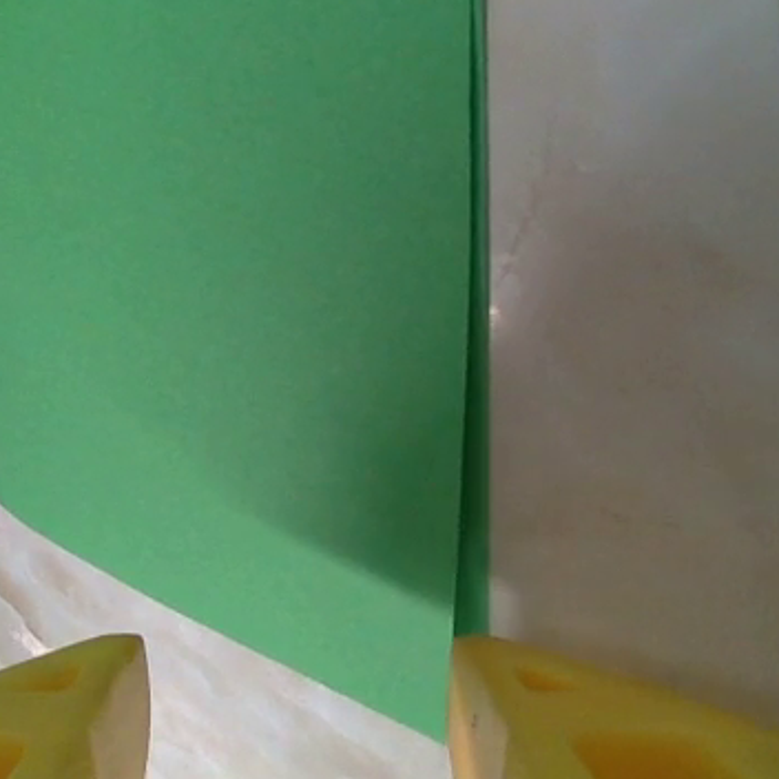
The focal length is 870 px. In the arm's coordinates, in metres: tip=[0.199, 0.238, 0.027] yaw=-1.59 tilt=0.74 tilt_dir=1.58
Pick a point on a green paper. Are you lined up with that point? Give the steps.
Green paper: at (189, 29)
Spot straight below the gripper: (398, 593)
Offset right in the image ~ -0.030 m
Offset up in the image ~ 0.062 m
Image right, in the arm's axes = (cos(yaw), sin(yaw)) = (cos(-1.59), sin(-1.59)) = (-0.019, -1.000)
Image up, in the arm's axes = (-sin(yaw), cos(yaw)) = (1.000, -0.019)
Move = offset right * image right + offset up * image up = -0.030 * (-0.019, -1.000) + 0.062 * (1.000, -0.019) = (0.063, 0.029) m
New position = tip + move = (0.199, 0.238) + (0.063, 0.029) = (0.262, 0.267) m
Length of the move = sqrt(0.063**2 + 0.029**2) = 0.069 m
Lined up (within 0.02 m)? 0.069 >= 0.02, so no
